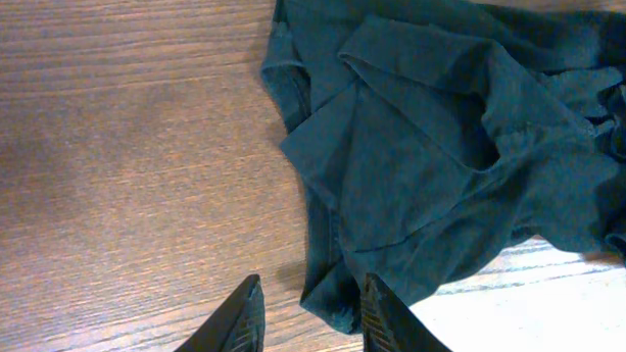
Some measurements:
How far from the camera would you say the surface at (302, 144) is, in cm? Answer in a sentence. Relative to the camera, the surface at (302, 144) sits at a depth of 20.3 cm.
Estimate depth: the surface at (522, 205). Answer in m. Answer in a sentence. The camera sees the surface at (522, 205) at a depth of 0.201 m.
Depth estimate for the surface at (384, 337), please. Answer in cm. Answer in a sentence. The depth of the surface at (384, 337) is 6.8 cm.
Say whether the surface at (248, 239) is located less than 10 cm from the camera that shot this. Nope.
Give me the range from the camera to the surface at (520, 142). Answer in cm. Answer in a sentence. Looking through the camera, the surface at (520, 142) is about 18.8 cm away.
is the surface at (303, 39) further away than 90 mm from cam Yep.
